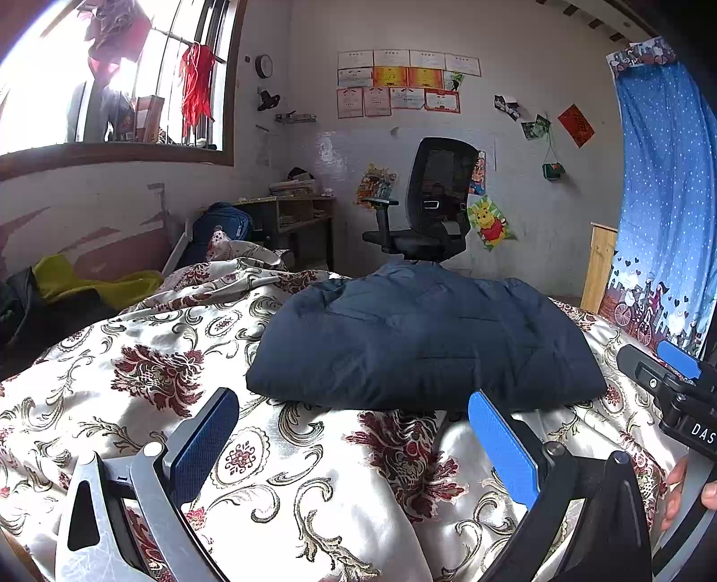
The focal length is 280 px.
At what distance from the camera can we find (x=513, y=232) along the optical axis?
6.564ft

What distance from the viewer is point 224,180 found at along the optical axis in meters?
1.263

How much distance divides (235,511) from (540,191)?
103.25 inches

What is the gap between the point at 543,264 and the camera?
2019 millimetres

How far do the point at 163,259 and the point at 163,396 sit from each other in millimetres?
816

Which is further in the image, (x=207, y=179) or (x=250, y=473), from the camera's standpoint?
(x=207, y=179)

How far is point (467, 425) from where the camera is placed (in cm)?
30.5

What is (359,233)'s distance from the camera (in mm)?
2266

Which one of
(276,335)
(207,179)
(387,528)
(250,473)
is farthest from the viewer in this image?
(207,179)

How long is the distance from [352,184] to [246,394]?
215.6 centimetres

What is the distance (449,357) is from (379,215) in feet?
3.782

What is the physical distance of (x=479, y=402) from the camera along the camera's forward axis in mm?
100

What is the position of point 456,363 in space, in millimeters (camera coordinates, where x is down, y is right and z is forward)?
(59, 113, 284)

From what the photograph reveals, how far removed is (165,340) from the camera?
388 millimetres

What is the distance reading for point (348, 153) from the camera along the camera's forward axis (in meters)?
2.054

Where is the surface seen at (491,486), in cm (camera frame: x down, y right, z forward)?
(18.6, 14.5, 22.0)

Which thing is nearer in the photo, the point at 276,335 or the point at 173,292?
the point at 276,335

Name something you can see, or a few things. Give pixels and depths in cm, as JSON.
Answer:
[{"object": "puffy navy quilted jacket", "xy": [425, 348], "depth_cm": 29.0}, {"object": "floral satin bedspread", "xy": [278, 483], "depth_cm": 18.4}]
